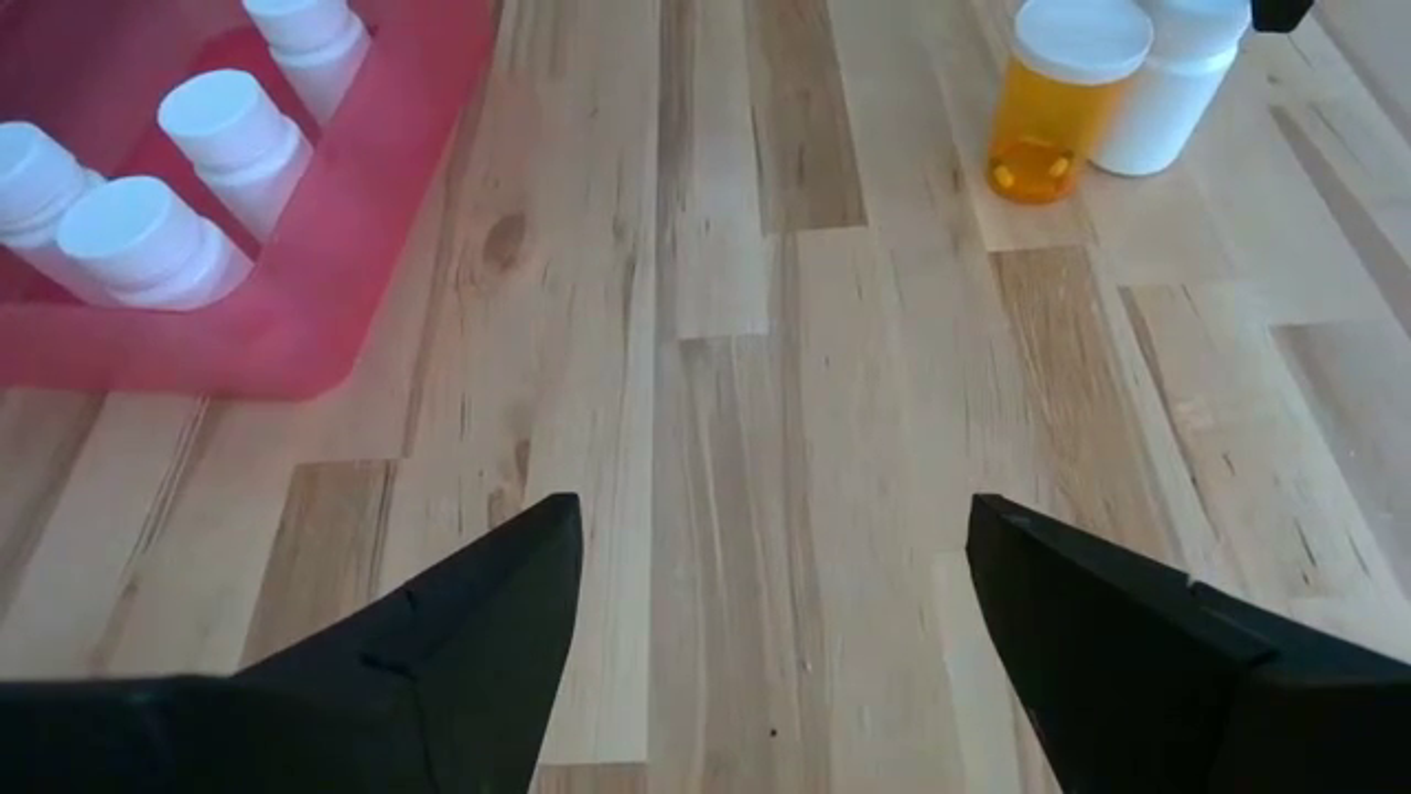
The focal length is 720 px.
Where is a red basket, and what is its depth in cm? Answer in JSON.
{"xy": [95, 54], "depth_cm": 35.2}
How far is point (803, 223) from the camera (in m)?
0.298
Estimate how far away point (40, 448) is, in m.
0.274
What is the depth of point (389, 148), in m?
0.296
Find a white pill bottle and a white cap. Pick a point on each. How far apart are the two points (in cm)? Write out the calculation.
White pill bottle: at (1162, 102), depth ≈ 26.5 cm
White cap: at (1081, 36), depth ≈ 24.3 cm
Offset in the image plane ≈ 4.4 cm
Depth offset = 26.5 - 24.3 = 2.2 cm
Total distance = √(offset in the image plane² + depth offset²) = √(4.4² + 2.2²) = 4.9 cm
